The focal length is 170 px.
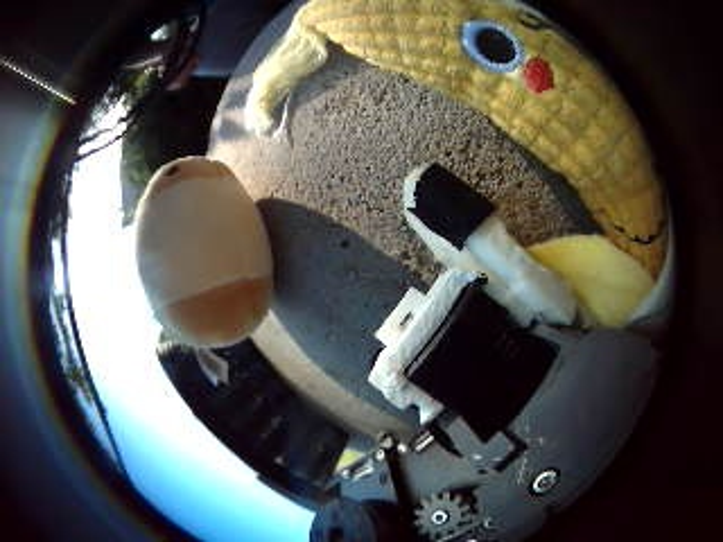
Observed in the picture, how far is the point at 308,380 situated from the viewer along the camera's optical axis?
17.9 cm

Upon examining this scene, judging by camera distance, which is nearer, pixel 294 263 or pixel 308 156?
pixel 308 156

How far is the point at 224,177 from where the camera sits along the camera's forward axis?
0.238ft

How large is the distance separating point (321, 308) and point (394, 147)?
10.3 centimetres

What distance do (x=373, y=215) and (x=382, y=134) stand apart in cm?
3.6

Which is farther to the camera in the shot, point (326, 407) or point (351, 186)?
point (326, 407)

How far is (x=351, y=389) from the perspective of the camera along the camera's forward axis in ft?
0.465

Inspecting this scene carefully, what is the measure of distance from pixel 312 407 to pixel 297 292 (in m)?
0.236

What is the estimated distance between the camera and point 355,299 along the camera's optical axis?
98mm

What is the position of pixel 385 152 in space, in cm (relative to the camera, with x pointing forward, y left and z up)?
(6.4, -1.0, 4.8)

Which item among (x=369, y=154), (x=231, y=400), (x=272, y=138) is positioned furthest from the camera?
(x=231, y=400)

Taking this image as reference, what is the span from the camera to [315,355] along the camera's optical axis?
145 millimetres

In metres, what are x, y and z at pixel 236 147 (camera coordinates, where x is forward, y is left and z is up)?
(0.109, 0.110, 0.105)

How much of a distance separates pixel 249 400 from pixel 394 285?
0.262 m

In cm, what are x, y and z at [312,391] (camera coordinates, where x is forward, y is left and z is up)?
(18.9, 6.3, -16.4)

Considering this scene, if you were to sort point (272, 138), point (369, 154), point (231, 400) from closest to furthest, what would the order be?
1. point (369, 154)
2. point (272, 138)
3. point (231, 400)

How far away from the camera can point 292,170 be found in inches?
3.49

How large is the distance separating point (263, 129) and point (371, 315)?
0.471ft

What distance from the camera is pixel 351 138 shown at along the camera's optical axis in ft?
0.221

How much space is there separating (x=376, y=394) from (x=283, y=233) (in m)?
0.150

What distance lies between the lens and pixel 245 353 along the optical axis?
21.0 centimetres

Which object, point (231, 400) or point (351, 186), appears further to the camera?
point (231, 400)

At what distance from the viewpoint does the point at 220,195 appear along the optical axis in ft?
0.216
